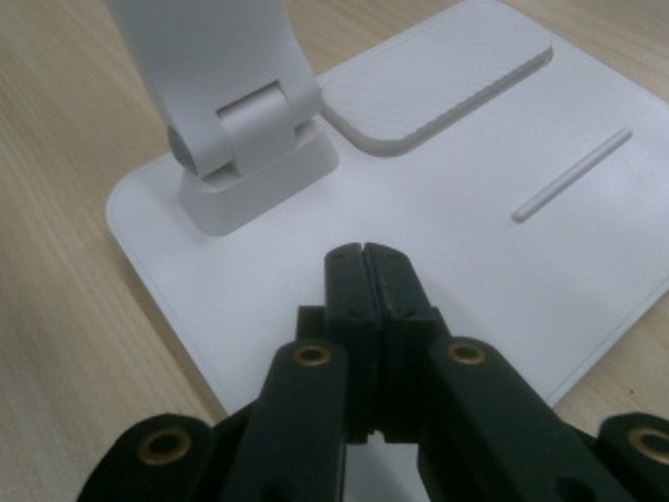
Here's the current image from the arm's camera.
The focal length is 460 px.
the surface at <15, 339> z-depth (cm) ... 13
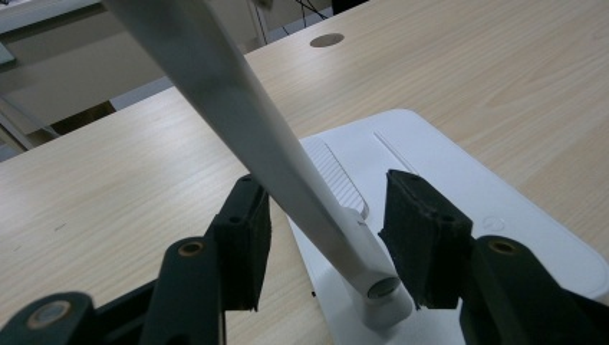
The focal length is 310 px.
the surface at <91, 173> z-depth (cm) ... 34
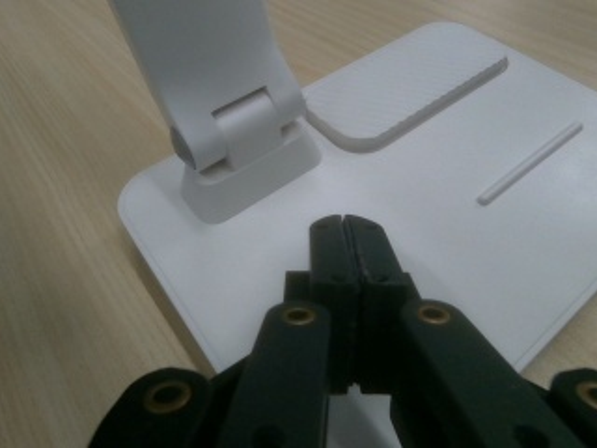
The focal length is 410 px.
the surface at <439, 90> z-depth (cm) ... 15
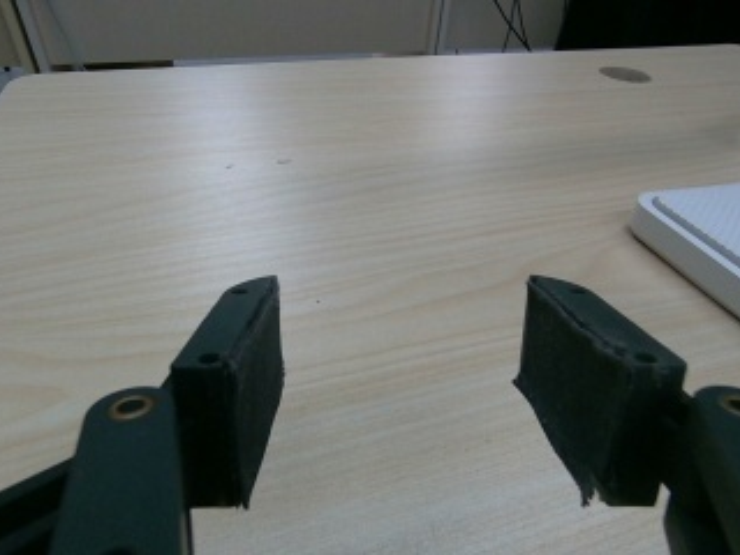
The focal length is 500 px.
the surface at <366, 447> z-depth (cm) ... 16
